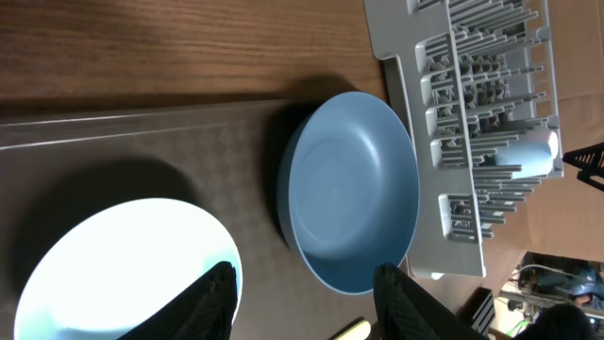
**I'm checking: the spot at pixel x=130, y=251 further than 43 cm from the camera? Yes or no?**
no

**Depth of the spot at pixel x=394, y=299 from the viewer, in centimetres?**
7.9 cm

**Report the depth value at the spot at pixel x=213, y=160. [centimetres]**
25.9 cm

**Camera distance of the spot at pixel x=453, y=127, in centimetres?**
36.2 cm

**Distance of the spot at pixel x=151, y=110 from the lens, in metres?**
0.226 m

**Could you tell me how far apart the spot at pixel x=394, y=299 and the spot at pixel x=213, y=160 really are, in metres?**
0.211 m

